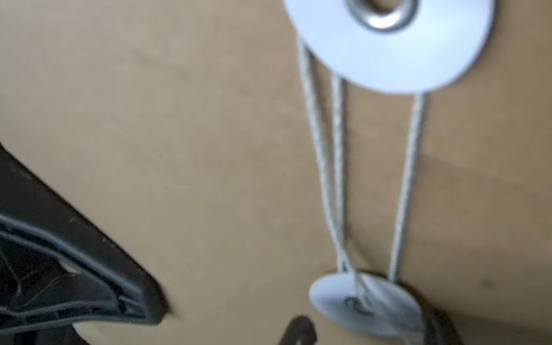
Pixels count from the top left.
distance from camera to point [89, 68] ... 9.1 cm.
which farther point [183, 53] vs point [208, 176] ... Point [208, 176].
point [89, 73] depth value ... 9.2 cm.
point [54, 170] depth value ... 13.9 cm.
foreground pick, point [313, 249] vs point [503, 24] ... Point [503, 24].
